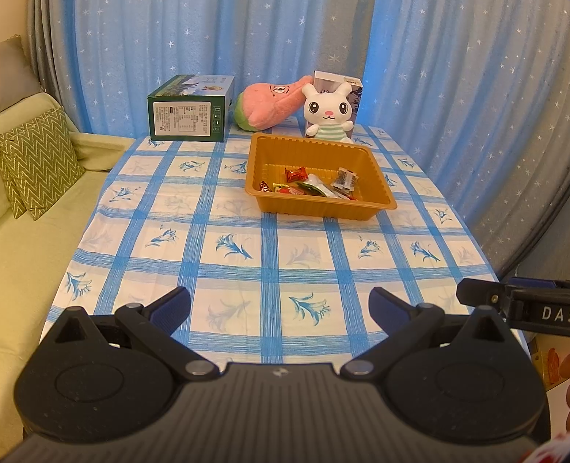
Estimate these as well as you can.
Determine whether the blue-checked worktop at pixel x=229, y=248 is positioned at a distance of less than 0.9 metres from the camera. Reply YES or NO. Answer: YES
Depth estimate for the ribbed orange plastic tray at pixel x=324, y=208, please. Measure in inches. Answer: Around 18.9 inches
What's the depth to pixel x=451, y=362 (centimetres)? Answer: Around 5.5 centimetres
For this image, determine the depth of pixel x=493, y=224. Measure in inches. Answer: Around 43.3 inches
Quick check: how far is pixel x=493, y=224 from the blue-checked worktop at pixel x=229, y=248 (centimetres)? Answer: Around 133.9 centimetres
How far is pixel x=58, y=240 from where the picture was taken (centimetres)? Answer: Around 75.0 centimetres
